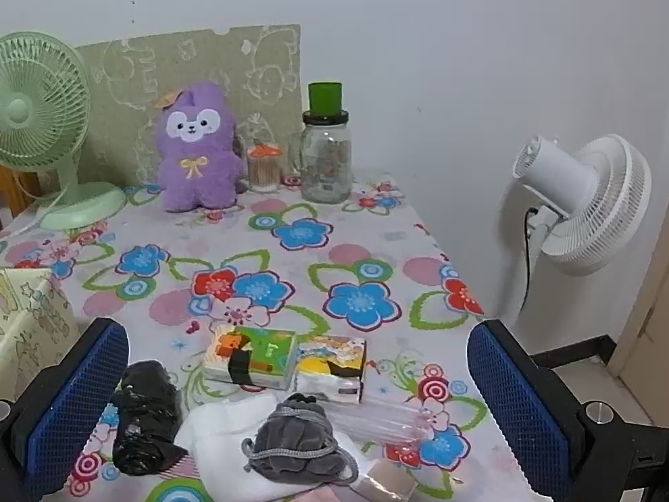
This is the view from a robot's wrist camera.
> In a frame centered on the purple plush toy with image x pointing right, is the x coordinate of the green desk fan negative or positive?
negative
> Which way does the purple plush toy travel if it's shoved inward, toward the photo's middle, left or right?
right
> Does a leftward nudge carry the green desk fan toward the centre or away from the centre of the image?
away from the centre
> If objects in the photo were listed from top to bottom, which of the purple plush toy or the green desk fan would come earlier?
the green desk fan
